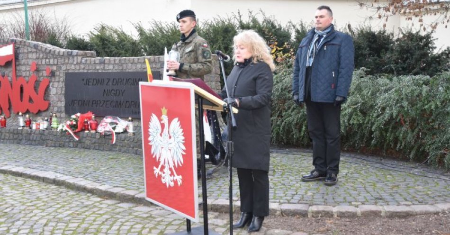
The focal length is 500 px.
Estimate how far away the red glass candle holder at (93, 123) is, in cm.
1001.6
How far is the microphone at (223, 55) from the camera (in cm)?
419.1
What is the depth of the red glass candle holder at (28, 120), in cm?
1114.1
